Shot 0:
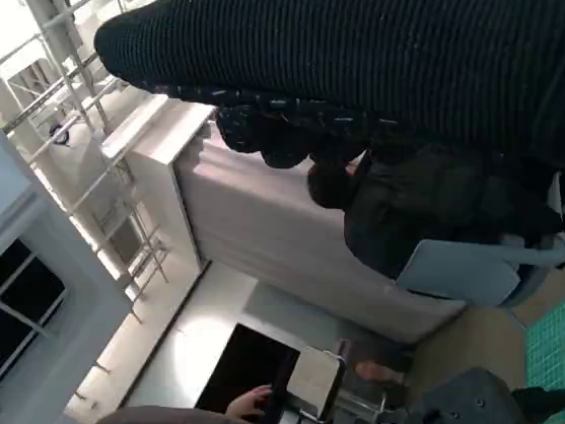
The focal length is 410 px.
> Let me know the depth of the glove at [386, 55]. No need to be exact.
6 centimetres
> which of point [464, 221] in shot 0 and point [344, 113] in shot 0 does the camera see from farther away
point [464, 221] in shot 0
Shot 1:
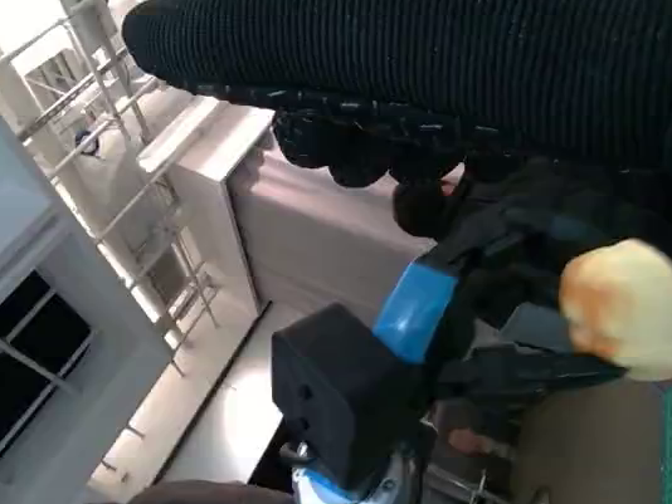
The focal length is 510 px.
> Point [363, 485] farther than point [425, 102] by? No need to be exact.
12 centimetres
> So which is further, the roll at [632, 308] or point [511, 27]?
the roll at [632, 308]
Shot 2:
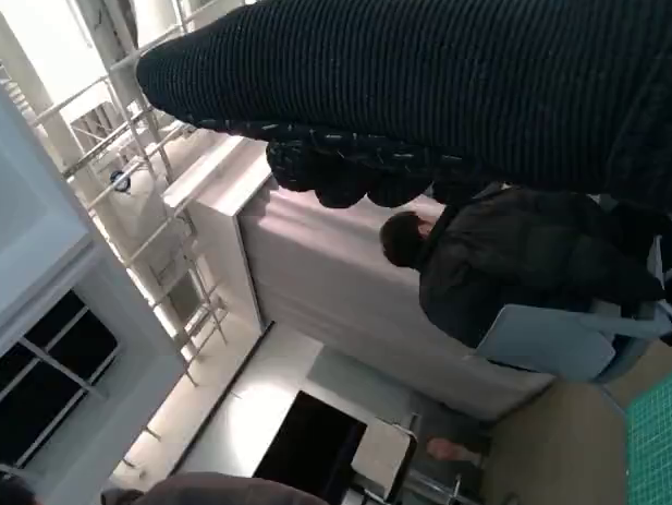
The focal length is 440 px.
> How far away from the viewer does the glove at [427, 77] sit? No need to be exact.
6 centimetres
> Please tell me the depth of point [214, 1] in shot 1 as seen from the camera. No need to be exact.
7 centimetres
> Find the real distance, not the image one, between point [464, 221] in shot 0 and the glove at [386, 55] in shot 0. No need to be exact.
111 centimetres
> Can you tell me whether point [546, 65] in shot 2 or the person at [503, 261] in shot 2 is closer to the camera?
point [546, 65] in shot 2
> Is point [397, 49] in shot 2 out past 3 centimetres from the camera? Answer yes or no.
yes
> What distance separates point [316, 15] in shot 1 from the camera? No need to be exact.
6 centimetres
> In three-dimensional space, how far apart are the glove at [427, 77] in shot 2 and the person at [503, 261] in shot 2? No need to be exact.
94 centimetres
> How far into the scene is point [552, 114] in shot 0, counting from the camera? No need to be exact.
5 centimetres
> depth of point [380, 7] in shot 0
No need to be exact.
6 centimetres
